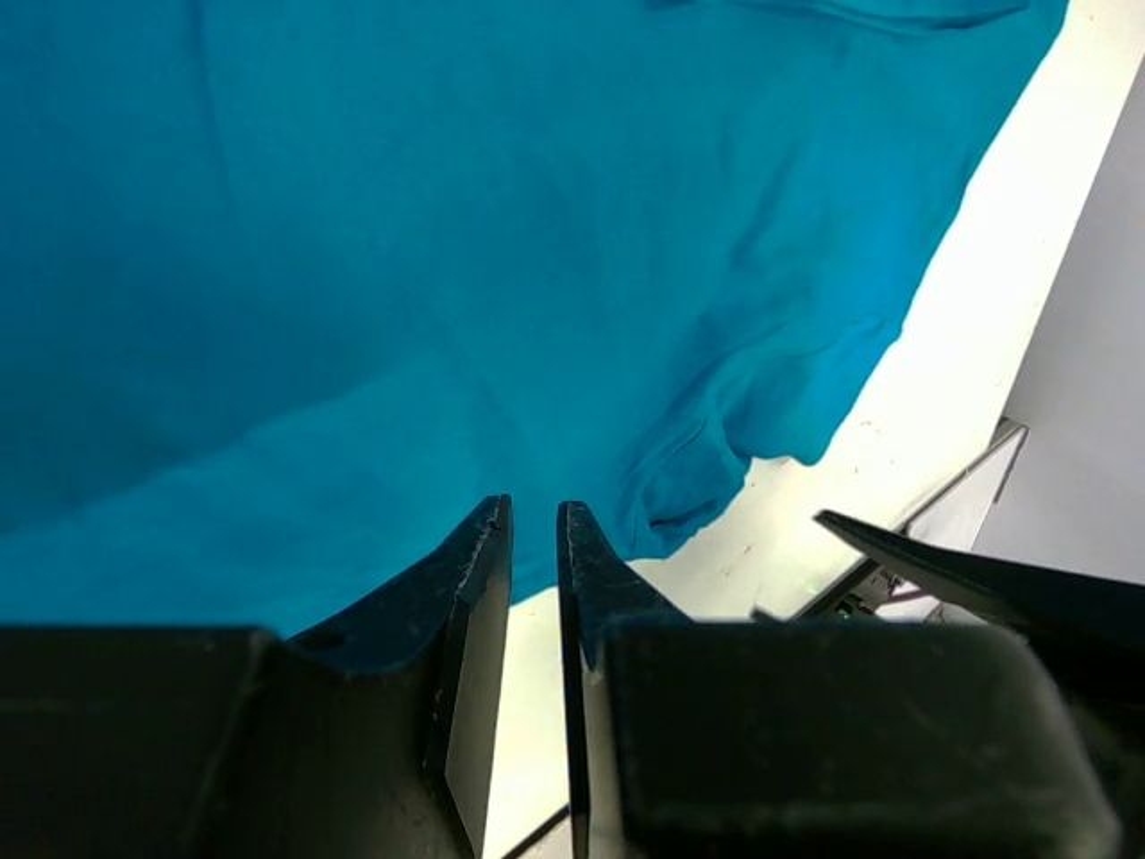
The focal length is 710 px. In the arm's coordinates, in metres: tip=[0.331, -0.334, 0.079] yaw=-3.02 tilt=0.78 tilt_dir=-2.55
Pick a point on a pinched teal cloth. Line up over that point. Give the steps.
Pinched teal cloth: pixel (360, 267)
Where the gripper would land: (400, 414)
Error right in the picture ≈ -0.006 m
Error up in the picture ≈ 0.042 m
Picture right, in the arm's axes = (cos(yaw), sin(yaw)) = (cos(-3.02), sin(-3.02)) = (-0.993, -0.121)
Picture up, in the arm's axes = (-sin(yaw), cos(yaw)) = (0.121, -0.993)
Move = error right × picture right + error up × picture up = -0.006 × (-0.993, -0.121) + 0.042 × (0.121, -0.993) = (0.011, -0.041) m
Target = tip + move = (0.331, -0.334) + (0.011, -0.041) = (0.342, -0.375) m
Length of the move = √(0.011² + (-0.041)²) = 0.042 m
Lined up already (within 0.02 m)? 0.042 ≥ 0.02, so no
